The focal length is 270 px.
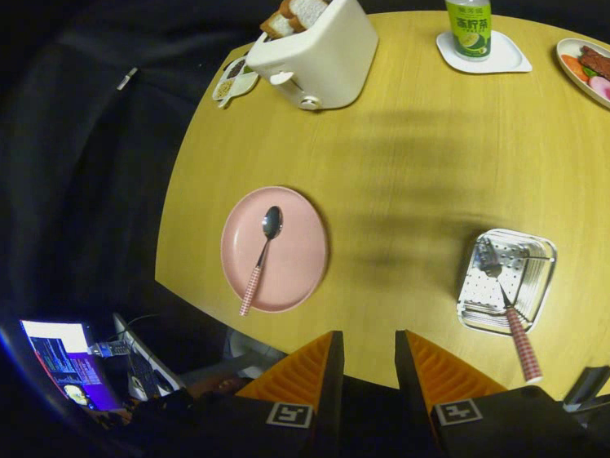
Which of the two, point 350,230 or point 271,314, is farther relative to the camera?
point 271,314

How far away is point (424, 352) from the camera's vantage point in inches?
4.02

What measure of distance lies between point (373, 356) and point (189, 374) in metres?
1.045

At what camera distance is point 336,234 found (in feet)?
1.185

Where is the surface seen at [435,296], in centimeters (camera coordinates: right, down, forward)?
(15.1, 9.3, 27.8)

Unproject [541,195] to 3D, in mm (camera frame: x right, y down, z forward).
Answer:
(267, -47, 217)

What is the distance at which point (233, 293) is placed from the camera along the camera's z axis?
1.506ft

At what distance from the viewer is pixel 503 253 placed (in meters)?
0.232

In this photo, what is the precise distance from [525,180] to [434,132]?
0.140m

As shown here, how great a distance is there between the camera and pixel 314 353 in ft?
0.377

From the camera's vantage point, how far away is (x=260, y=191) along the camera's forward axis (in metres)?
0.415

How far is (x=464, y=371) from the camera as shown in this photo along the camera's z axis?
0.079m

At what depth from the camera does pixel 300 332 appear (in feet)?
1.238

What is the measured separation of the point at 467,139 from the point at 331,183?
0.659ft

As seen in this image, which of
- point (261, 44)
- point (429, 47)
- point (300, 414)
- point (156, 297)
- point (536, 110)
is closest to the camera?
point (300, 414)

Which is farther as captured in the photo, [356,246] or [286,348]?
[286,348]

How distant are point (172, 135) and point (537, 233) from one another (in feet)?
3.820

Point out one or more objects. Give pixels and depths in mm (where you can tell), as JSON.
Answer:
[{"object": "green bottle", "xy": [468, 15]}, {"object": "fork", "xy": [511, 310]}, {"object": "white toaster", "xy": [322, 51], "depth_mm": 261}, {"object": "white coaster", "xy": [506, 58], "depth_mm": 239}, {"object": "spoon", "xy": [261, 255], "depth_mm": 408}, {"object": "pink plate", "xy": [298, 271], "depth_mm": 380}]
